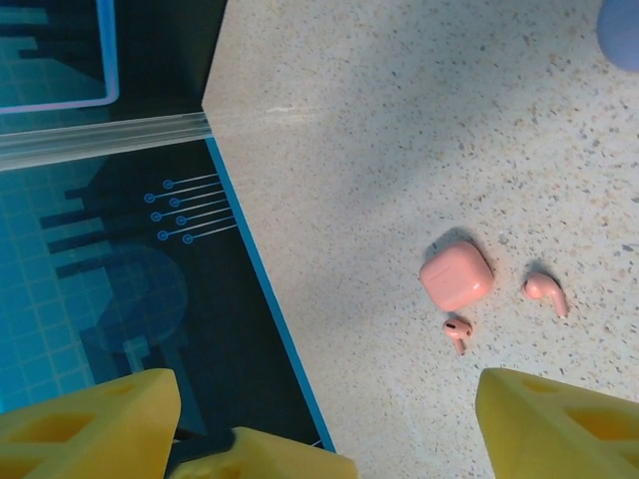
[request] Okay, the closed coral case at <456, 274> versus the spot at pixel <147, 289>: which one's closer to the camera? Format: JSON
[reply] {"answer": "closed coral case at <456, 274>"}
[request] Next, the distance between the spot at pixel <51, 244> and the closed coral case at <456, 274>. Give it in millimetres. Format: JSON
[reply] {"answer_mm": 630}
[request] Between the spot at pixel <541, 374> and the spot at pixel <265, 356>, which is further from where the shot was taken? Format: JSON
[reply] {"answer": "spot at pixel <265, 356>"}
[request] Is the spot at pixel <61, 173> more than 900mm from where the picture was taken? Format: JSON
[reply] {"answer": false}
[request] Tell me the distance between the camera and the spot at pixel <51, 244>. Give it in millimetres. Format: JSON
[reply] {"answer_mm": 622}
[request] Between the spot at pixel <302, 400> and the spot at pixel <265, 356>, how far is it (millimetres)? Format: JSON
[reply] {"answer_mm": 106}
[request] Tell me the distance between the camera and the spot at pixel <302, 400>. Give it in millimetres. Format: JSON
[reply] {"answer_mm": 716}
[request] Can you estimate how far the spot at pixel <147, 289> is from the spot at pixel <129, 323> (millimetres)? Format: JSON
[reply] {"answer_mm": 61}
